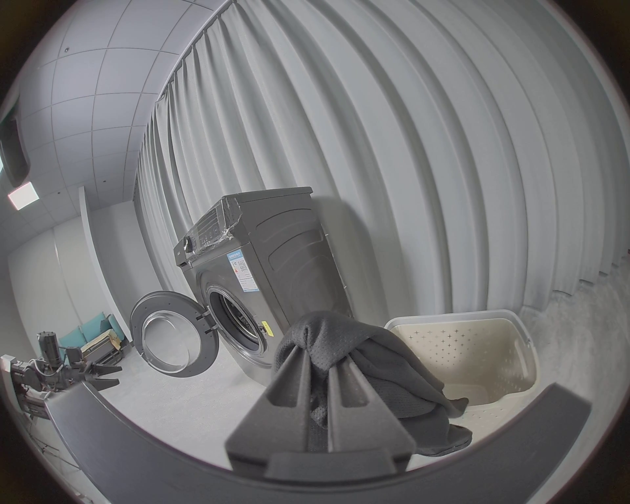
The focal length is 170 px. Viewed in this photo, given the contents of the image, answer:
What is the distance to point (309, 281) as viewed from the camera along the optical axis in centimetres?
55.0

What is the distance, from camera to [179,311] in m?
0.61

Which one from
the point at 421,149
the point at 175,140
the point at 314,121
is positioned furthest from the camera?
the point at 175,140

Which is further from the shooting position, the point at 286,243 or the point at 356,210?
the point at 356,210

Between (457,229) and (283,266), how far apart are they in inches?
26.89

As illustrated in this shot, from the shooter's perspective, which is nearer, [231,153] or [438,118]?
[438,118]

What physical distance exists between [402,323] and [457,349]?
0.20m

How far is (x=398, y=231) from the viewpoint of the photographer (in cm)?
73.9

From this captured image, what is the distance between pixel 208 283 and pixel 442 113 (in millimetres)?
1089

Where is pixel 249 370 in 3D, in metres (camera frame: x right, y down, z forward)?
(-0.340, 0.612, 0.731)

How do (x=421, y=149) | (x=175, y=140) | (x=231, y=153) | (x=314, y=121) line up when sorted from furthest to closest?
(x=175, y=140)
(x=231, y=153)
(x=314, y=121)
(x=421, y=149)

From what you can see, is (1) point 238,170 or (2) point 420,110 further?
(1) point 238,170

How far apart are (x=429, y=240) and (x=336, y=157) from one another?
52.9 cm

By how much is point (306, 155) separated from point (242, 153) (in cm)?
46.7

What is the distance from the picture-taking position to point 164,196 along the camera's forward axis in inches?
52.32

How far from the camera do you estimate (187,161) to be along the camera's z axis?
1.14 metres

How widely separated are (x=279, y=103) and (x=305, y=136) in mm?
245

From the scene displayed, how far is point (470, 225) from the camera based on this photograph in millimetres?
516

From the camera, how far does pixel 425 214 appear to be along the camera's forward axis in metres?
0.59

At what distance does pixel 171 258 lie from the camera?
1667mm

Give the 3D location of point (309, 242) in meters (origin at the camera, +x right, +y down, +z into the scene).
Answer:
(-0.022, -0.030, 0.598)

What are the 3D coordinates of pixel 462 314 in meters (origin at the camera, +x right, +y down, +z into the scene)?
(0.404, 0.176, 0.367)

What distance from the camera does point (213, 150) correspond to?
966 millimetres
